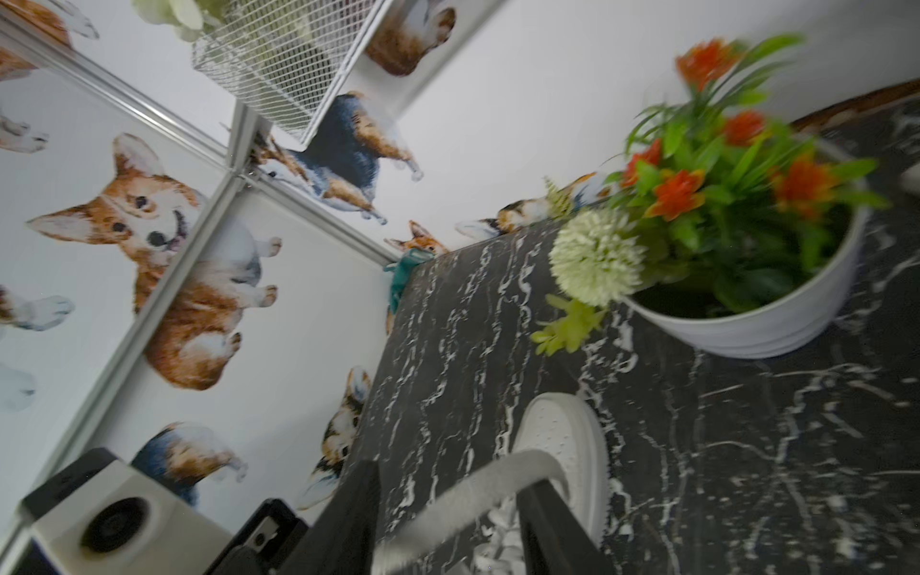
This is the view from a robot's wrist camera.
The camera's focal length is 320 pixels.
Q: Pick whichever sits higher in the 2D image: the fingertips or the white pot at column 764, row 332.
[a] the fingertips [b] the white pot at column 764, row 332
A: [b]
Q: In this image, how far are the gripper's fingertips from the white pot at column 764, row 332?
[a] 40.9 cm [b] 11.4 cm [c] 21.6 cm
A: [c]
